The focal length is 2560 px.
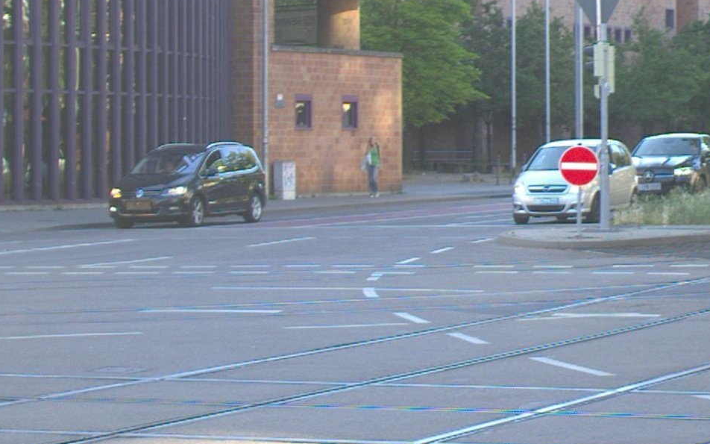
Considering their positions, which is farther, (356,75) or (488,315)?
(356,75)

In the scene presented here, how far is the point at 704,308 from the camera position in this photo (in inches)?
962

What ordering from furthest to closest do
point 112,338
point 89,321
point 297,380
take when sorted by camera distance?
point 89,321
point 112,338
point 297,380

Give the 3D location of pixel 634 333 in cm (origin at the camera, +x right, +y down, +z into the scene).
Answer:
(239, 94, 2178)

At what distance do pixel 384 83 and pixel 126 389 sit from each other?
5959 centimetres

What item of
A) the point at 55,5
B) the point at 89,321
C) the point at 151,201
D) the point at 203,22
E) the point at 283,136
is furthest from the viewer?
the point at 283,136

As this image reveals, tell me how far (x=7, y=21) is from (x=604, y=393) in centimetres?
4295

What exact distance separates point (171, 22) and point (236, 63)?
16.1 feet

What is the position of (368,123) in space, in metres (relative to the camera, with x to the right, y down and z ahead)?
(0.42, -2.90, 75.65)

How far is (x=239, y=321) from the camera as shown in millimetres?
23629

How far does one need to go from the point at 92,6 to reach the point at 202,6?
5416mm

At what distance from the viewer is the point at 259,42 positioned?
71.9 m

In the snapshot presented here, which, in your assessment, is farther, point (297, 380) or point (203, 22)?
point (203, 22)

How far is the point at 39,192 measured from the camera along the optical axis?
58.9 metres

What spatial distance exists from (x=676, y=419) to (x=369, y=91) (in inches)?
2401

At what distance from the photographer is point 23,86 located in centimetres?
5833

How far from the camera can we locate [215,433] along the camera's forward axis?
1440cm

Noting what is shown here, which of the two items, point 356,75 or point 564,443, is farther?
point 356,75

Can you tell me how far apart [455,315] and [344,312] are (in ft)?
3.73

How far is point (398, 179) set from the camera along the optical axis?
74304 mm

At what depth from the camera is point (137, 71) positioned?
203 ft

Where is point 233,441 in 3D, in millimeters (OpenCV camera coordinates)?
(-653, 1179, 13945)

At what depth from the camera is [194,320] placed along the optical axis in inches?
925
